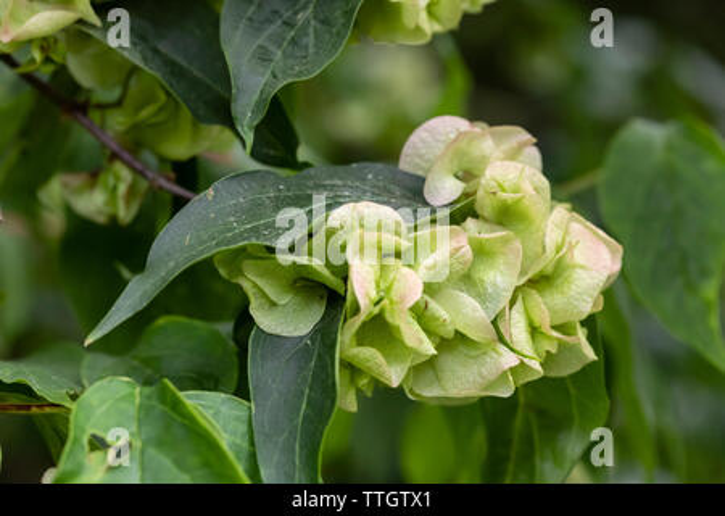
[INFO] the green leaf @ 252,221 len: 8.5 centimeters
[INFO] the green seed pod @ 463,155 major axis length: 3.4 centimeters
